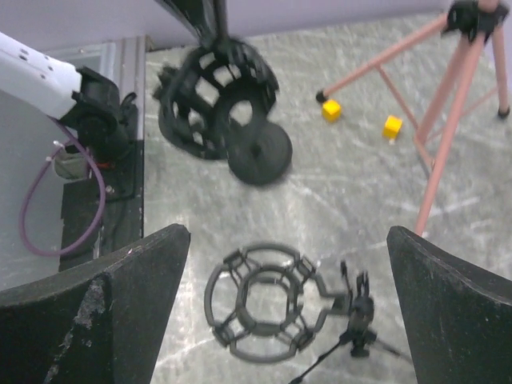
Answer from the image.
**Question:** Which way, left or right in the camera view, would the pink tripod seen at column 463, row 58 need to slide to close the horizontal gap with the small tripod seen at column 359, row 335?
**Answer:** left

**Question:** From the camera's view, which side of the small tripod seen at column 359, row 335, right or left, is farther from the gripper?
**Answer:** right

